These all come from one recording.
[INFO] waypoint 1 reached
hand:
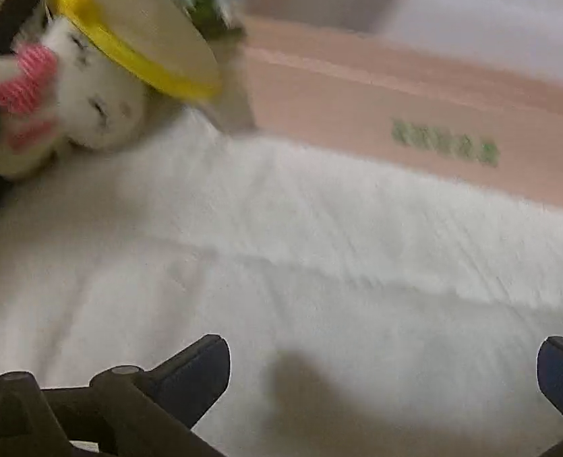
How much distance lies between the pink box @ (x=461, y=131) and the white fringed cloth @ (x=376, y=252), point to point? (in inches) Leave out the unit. 2.6
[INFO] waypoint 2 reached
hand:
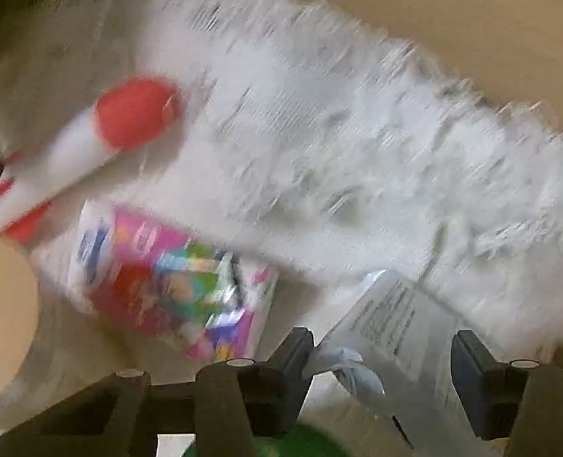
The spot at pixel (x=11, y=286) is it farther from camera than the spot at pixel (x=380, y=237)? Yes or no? No.
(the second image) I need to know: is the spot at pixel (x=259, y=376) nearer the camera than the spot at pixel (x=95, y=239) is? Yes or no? Yes.
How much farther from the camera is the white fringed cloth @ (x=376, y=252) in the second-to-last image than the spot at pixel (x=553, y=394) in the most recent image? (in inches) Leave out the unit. 5.3
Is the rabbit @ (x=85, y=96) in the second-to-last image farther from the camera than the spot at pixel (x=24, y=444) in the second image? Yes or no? Yes.
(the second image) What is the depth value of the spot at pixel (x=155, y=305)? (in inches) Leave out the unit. 9.3
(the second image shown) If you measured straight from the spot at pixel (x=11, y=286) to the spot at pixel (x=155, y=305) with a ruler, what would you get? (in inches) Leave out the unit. 3.1
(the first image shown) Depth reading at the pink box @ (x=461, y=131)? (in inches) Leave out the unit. 8.2
